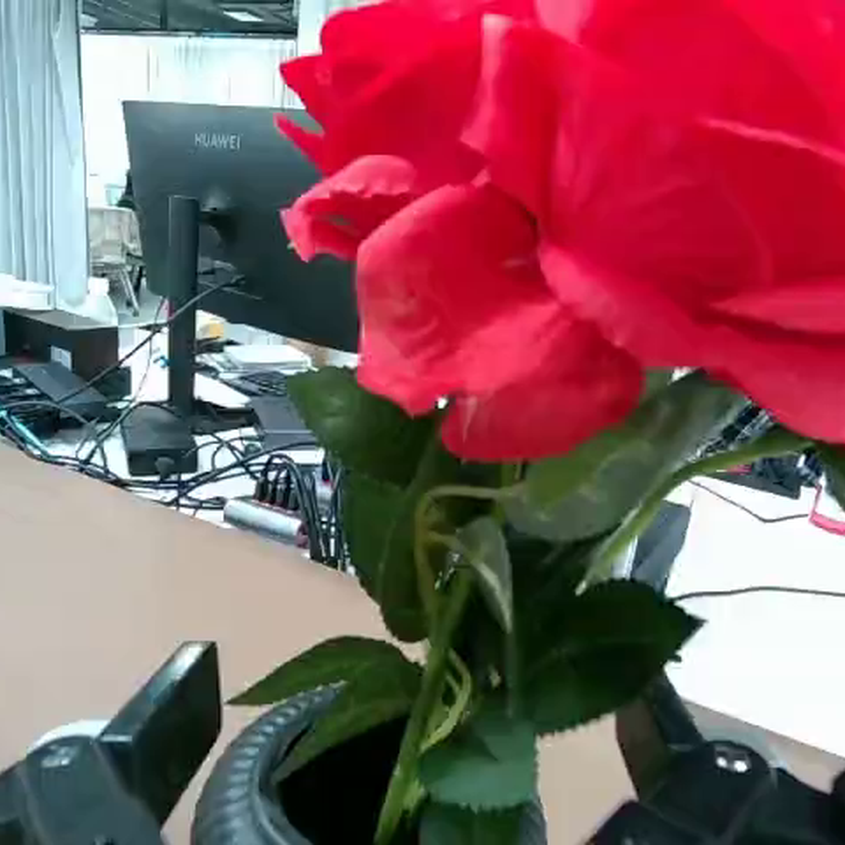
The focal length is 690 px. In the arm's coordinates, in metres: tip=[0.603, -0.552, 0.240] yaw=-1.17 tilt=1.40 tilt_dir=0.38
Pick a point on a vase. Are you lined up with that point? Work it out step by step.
Vase: at (328, 801)
Spot straight below the gripper: (422, 653)
Offset right in the picture ≈ -0.020 m
Offset up in the picture ≈ 0.011 m, after correcting for the viewing angle (in raw pixels, the point is below the landing spot)
Picture right, in the arm's axes = (cos(yaw), sin(yaw)) = (cos(-1.17), sin(-1.17)) = (0.390, -0.921)
Picture up, in the arm's axes = (-sin(yaw), cos(yaw)) = (0.921, 0.390)
Move = offset right × picture right + offset up × picture up = -0.020 × (0.390, -0.921) + 0.011 × (0.921, 0.390) = (0.002, 0.023) m
Target = tip + move = (0.603, -0.552) + (0.002, 0.023) = (0.605, -0.529) m
Distance to move = √(0.002² + 0.023²) = 0.023 m
Lined up (within 0.02 m)? 0.023 ≥ 0.02, so no
